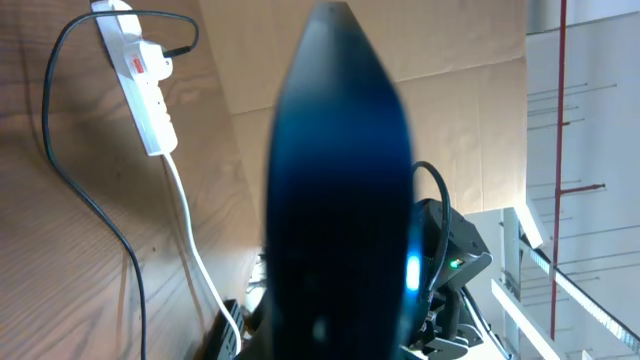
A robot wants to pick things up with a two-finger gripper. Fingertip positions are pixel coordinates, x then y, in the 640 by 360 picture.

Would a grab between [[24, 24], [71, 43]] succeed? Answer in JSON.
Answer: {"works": true}

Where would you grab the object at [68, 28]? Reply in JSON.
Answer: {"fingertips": [[28, 30], [69, 47]]}

